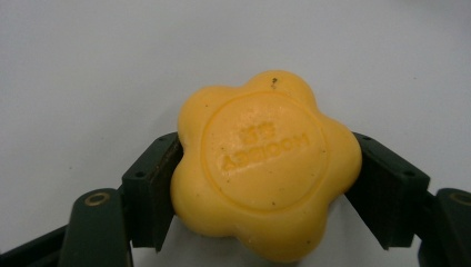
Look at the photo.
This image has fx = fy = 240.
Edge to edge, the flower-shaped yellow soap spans 2.1 inches.
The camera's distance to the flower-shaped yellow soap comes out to 2.6 inches.
